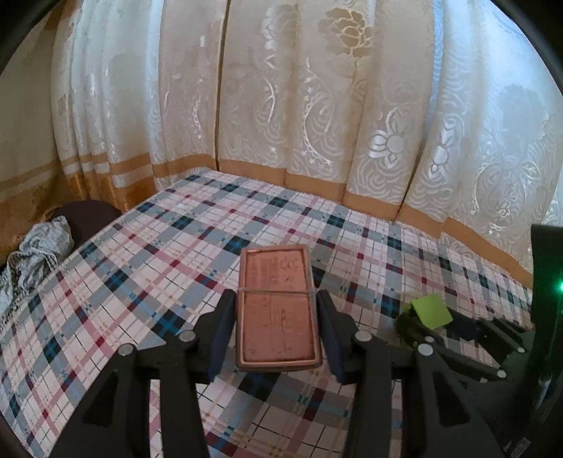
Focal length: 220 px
Determine the bigger item in real life: the green block at pixel (x=431, y=309) or the copper-coloured case at pixel (x=276, y=325).
Answer:
copper-coloured case
hey, in this photo is the copper-coloured case at pixel (x=276, y=325) on the left or right side of the green block at pixel (x=431, y=309)?
Answer:
left
Compared to the plaid cloth at pixel (x=141, y=282), is the copper-coloured case at pixel (x=276, y=325) more to the left or to the right in this photo?
Answer:
right
In camera depth, does carrying the copper-coloured case at pixel (x=276, y=325) to the plaid cloth at pixel (x=141, y=282) take it farther from the lens or closer to the lens?
Answer:
farther
